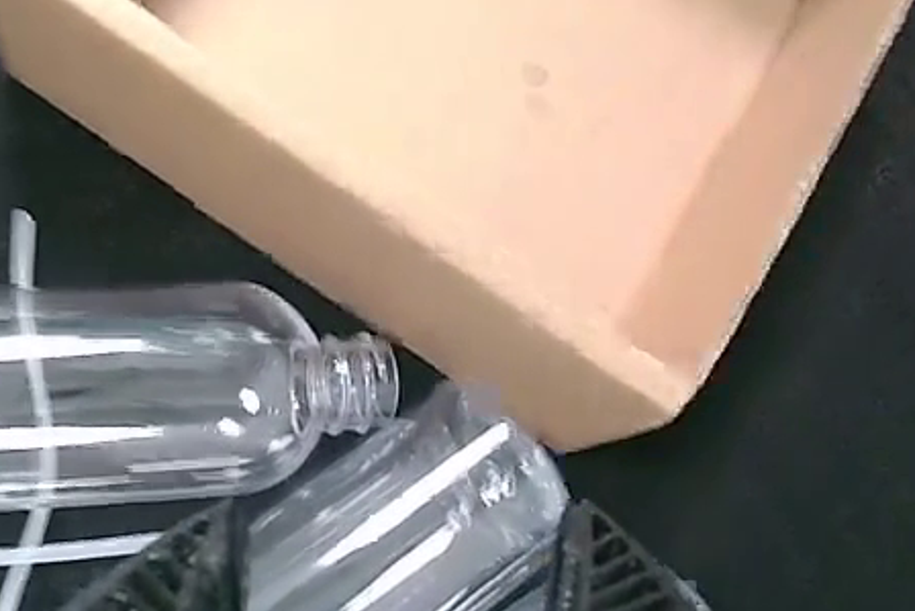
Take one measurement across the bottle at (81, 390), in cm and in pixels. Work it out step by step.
Physical size: about 4.6 cm
Opposite edges: (79, 290), (84, 503)
Size in the image = sqrt((84 - 79)^2 + (503 - 290)^2) = 213 px
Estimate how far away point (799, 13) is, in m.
0.239
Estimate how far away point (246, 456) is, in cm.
18.7
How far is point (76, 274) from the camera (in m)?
0.207
